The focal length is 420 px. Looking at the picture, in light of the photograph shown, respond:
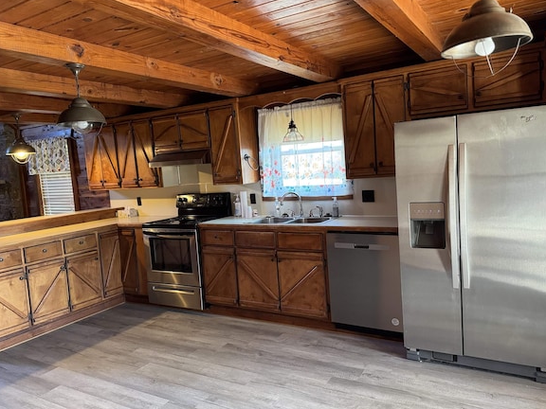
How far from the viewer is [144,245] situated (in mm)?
4681

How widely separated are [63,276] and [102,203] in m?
1.76

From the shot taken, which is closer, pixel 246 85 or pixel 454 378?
pixel 454 378

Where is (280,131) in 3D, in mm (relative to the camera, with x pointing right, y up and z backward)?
(74, 774, -4458)

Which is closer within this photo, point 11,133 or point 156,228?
point 156,228

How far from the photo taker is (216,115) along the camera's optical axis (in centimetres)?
450

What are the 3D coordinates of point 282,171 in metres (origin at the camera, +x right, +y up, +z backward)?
(0.10, 0.35, -4.50)

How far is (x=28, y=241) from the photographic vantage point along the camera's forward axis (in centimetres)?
396

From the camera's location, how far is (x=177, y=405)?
108 inches

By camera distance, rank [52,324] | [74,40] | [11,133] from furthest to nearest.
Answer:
[11,133] > [52,324] > [74,40]

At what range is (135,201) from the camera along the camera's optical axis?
5.60 metres

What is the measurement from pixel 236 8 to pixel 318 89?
176 cm

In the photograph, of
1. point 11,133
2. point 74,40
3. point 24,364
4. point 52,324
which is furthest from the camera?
point 11,133

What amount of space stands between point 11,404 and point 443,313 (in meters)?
3.04

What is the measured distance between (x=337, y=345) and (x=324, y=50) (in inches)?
94.7

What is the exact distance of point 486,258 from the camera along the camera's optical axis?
9.29 feet

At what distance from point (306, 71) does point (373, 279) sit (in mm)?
1789

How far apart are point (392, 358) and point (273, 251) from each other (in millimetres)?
1370

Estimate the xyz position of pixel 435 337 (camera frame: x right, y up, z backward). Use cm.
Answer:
(117, -96, -307)

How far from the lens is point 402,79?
11.6 feet

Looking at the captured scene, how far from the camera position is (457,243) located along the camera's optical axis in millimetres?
2871

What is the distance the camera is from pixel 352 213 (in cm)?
419

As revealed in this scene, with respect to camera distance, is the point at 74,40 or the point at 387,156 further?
the point at 387,156
